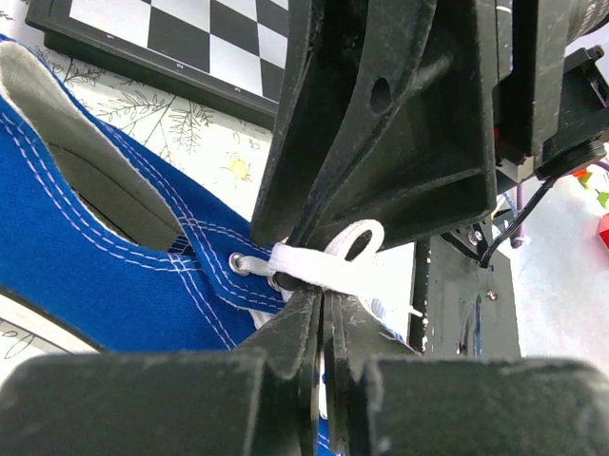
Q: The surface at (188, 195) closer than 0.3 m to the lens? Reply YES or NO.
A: YES
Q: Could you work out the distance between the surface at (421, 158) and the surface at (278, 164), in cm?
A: 5 cm
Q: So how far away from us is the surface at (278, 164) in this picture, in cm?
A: 14 cm
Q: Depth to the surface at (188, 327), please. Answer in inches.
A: 6 in
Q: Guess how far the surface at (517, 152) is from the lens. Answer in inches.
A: 5 in
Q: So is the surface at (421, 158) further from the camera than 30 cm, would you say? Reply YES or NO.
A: NO
